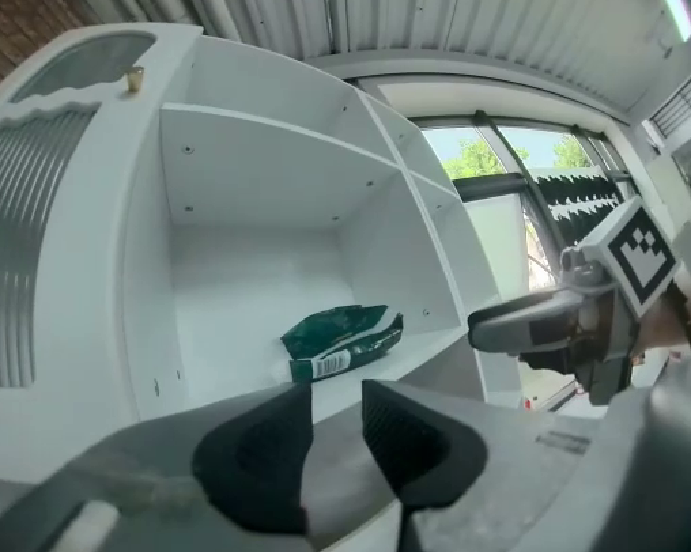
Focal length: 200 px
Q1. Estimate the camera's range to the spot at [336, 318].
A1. 0.280 m

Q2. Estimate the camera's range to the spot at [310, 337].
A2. 0.263 m

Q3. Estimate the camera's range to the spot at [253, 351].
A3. 0.329 m

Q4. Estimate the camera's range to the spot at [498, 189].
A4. 1.116 m

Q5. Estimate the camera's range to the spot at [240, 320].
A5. 0.333 m

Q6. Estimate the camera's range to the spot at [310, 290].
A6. 0.435 m

